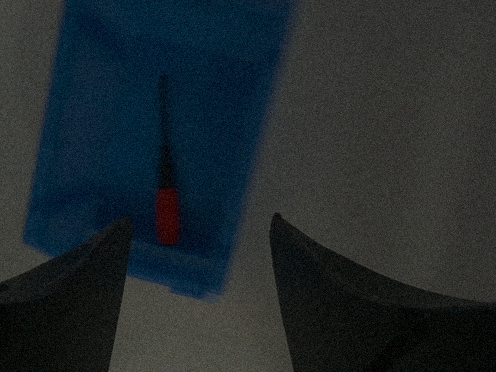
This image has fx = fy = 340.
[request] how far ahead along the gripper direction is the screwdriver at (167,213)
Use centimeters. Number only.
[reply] 10.3
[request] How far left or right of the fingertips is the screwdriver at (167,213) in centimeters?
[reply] 3.4 left
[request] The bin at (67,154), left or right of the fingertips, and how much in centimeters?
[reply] 10.2 left
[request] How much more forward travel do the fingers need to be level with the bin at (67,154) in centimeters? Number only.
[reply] 9.6
